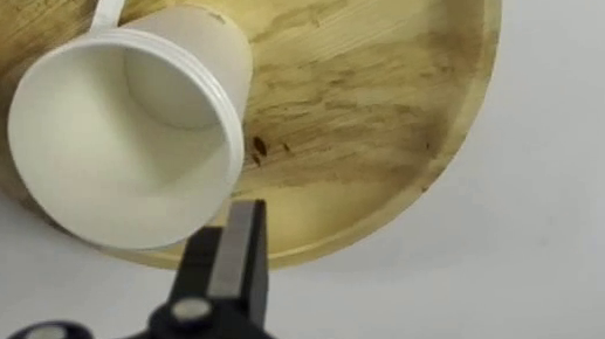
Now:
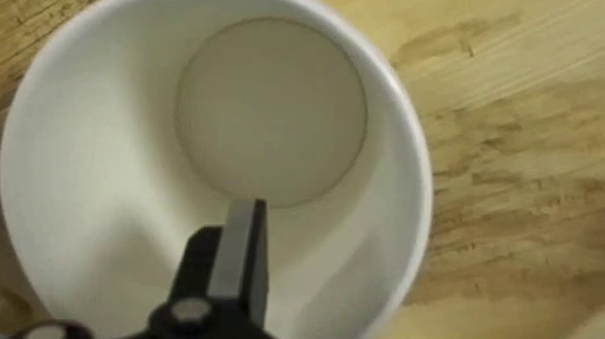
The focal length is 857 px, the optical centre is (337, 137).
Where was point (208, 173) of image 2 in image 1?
[151, 107]
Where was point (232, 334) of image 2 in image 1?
on the gripper
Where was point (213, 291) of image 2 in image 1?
on the gripper
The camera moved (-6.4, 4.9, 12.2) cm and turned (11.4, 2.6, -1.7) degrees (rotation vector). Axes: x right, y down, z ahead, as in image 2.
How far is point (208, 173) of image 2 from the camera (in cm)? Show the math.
In image 1: (151, 107)
Lens distortion: small
With the camera's turn undone = (151, 107) rotated by (-11.4, -2.6, 1.7) degrees = (106, 273)
Parallax in x = 106 - 208 = -102 px
Pixels from centre = 106 - 337 = -231 px
Depth = (focal length · move right - pixels from centre · move ahead) / parallax = (857 · (-6.4) - (-231) · 12.2) / (-102) = (-5484.8 - (-2818.2)) / (-102) = -2666.6 / (-102) = 26.1 cm
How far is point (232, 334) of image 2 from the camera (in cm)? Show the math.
In image 1: it moves with the camera, so can't triangulate
Estimated depth ≈ 11.3 cm
